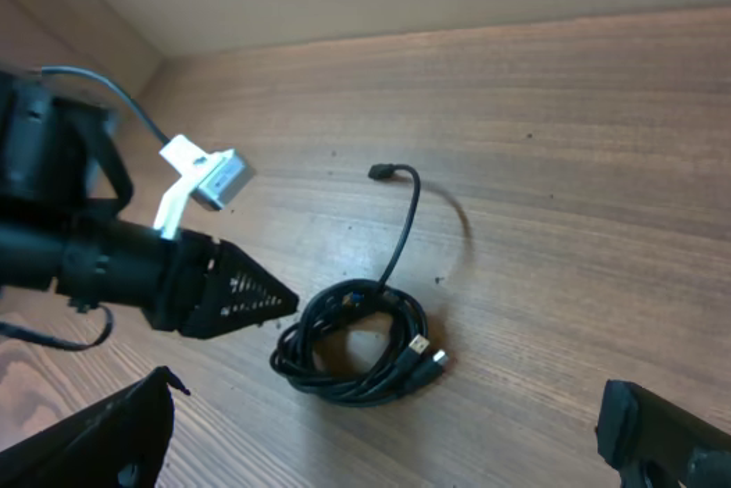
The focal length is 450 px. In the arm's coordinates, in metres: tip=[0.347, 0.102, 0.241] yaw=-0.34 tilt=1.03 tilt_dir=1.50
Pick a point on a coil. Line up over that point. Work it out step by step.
Coil: pixel (371, 385)
Going straight down, the gripper lands at: (552, 473)
Offset right in the picture ≈ -0.124 m
Offset up in the picture ≈ 0.063 m
Picture right, in the arm's axes = (cos(yaw), sin(yaw)) = (cos(-0.34), sin(-0.34)) = (0.943, -0.333)
Picture up, in the arm's axes = (-sin(yaw), cos(yaw)) = (0.333, 0.943)
Move = offset right · picture right + offset up · picture up = -0.124 · (0.943, -0.333) + 0.063 · (0.333, 0.943) = (-0.096, 0.101) m
New position = tip + move = (0.347, 0.102) + (-0.096, 0.101) = (0.251, 0.203) m
Length of the move = √((-0.096)² + 0.101²) = 0.139 m
Lined up before moving (within 0.02 m)? 0.139 ≥ 0.02, so no
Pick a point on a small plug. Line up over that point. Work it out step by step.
Small plug: pixel (381, 171)
Going straight down, the gripper lands at: (552, 473)
Offset right in the picture ≈ -0.126 m
Offset up in the picture ≈ 0.288 m
Picture right, in the arm's axes = (cos(yaw), sin(yaw)) = (cos(-0.34), sin(-0.34)) = (0.943, -0.333)
Picture up, in the arm's axes = (-sin(yaw), cos(yaw)) = (0.333, 0.943)
Move = offset right · picture right + offset up · picture up = -0.126 · (0.943, -0.333) + 0.288 · (0.333, 0.943) = (-0.023, 0.314) m
New position = tip + move = (0.347, 0.102) + (-0.023, 0.314) = (0.324, 0.416) m
Length of the move = √((-0.023)² + 0.314²) = 0.315 m
Lined up before moving (within 0.02 m)? 0.315 ≥ 0.02, so no
